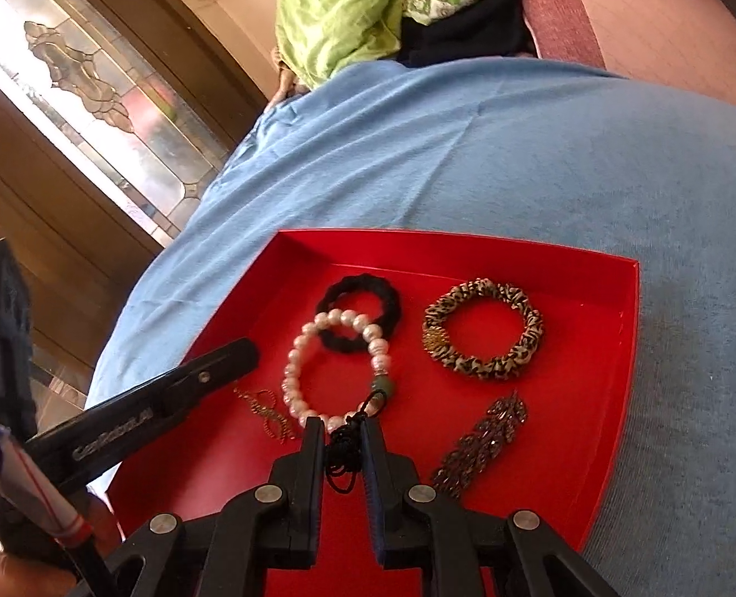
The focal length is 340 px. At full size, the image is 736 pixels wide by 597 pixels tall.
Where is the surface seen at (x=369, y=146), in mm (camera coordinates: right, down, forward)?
(5, -170, 353)

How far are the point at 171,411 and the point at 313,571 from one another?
97 millimetres

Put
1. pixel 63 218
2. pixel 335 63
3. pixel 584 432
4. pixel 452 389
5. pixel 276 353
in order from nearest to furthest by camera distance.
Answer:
pixel 584 432
pixel 452 389
pixel 276 353
pixel 335 63
pixel 63 218

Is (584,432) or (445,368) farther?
(445,368)

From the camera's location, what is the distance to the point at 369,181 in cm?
31.0

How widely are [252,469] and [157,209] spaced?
0.89 m

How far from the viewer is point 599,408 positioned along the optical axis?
114 millimetres

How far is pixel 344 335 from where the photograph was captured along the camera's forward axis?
191mm

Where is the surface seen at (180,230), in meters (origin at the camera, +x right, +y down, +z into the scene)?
(-0.531, -0.210, 0.861)

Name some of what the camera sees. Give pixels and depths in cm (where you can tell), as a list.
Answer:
- leopard-print scrunchie (487,362): 14.7 cm
- glass-panelled wooden door (65,95)
- black cord tassel (345,451)
- black hair tie (343,289)
- red tray (614,399): 10.5 cm
- pearl bracelet (295,367)

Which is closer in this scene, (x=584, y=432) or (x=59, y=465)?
(x=59, y=465)

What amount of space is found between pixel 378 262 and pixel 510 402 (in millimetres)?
125

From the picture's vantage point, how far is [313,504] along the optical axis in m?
0.07

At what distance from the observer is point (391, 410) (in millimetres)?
156

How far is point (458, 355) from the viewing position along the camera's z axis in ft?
0.50

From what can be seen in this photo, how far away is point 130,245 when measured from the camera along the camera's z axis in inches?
29.11

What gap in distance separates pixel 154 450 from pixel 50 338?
29.98 inches

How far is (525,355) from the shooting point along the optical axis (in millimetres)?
139
